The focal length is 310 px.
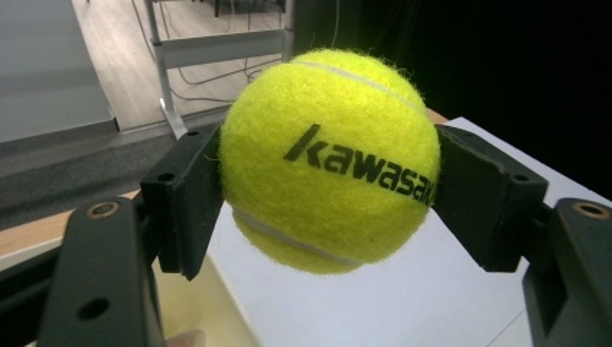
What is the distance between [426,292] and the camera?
1.136ft

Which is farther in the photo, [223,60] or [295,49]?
[295,49]

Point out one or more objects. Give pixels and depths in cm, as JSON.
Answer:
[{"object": "ball", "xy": [329, 158], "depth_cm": 6.3}]

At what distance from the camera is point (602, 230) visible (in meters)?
0.06

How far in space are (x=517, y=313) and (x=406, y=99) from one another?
0.38 metres

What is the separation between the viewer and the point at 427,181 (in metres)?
0.07

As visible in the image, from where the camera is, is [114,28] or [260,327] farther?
[114,28]

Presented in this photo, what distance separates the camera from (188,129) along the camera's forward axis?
172.8cm

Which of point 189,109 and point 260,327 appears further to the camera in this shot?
point 189,109

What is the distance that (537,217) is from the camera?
2.96 inches

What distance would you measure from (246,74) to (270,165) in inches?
95.55

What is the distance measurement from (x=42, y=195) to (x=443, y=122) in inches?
59.34

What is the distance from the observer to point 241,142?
7.1 cm

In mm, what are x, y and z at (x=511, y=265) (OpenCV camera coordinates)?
(53, 23, 80)

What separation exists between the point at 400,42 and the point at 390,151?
1671 mm

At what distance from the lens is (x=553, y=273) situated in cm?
6.8

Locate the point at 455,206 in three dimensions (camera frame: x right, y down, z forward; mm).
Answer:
(43, 9, 90)

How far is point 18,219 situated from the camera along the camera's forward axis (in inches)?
46.29
